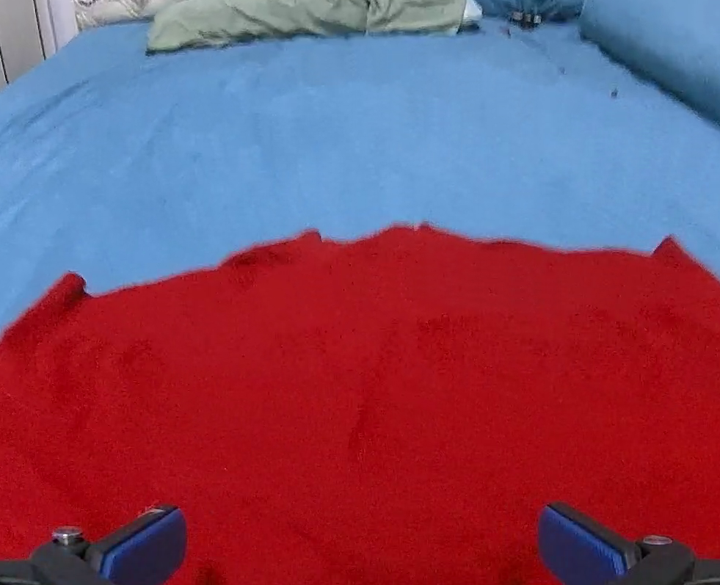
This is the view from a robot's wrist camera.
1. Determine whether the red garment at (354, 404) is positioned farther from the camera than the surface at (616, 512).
yep
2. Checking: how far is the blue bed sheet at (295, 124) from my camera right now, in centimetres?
approximately 52.4 centimetres
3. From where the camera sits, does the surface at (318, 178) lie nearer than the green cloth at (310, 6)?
yep
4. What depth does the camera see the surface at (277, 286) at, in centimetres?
approximately 29.3 centimetres
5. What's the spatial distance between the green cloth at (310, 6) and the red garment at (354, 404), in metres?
approximately 0.928 metres
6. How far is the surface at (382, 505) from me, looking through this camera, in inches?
approximately 7.2 inches
